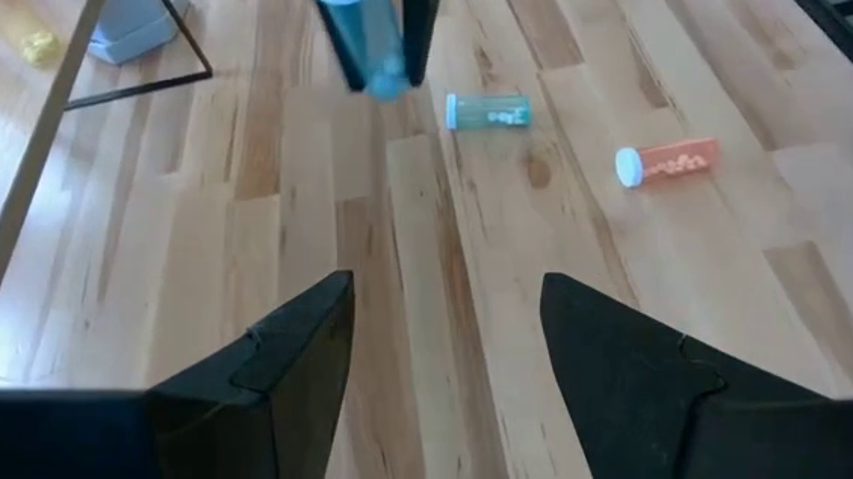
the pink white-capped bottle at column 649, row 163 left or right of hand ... Right
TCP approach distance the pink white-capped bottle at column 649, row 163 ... 22.8 centimeters
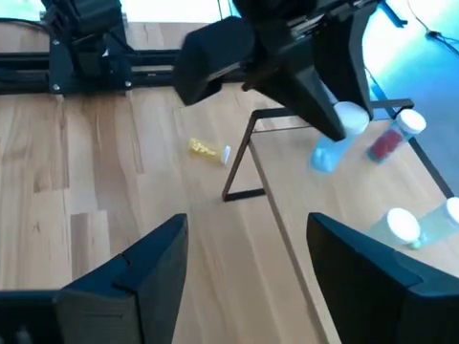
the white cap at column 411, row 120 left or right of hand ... Right
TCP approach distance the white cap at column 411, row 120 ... 20.1 centimeters
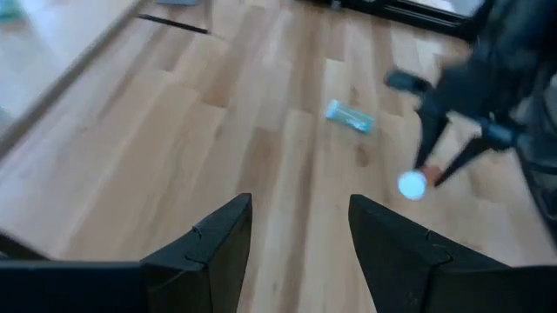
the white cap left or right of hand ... Right
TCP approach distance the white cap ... 23.7 centimeters
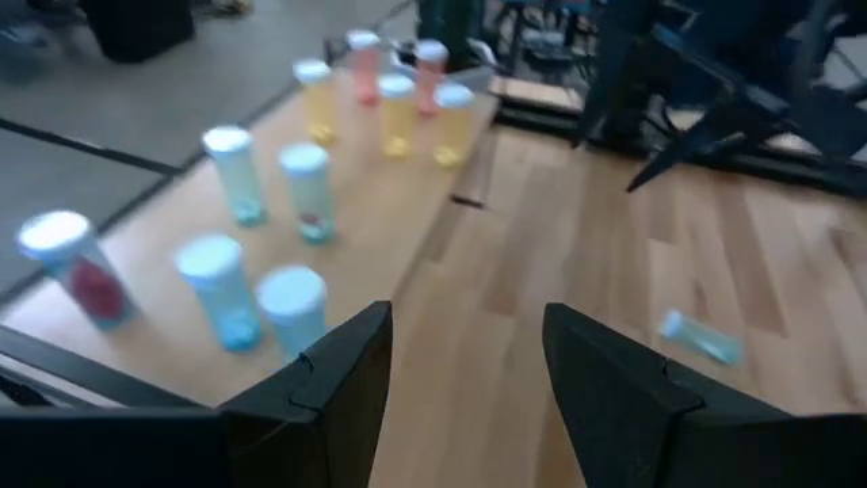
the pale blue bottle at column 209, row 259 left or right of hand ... Left
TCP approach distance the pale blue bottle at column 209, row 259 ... 8.2 centimeters
